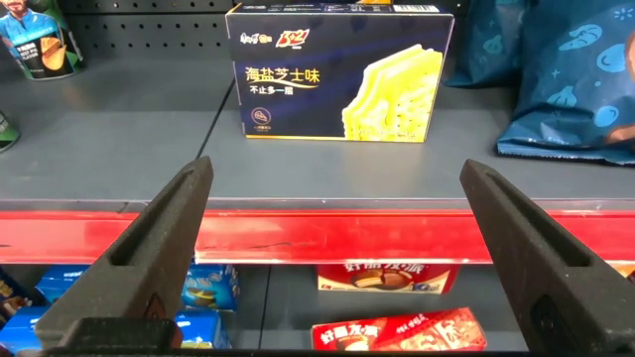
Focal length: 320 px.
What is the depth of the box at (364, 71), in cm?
28.2
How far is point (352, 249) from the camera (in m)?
0.251
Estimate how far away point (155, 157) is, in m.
0.287
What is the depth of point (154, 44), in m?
0.460
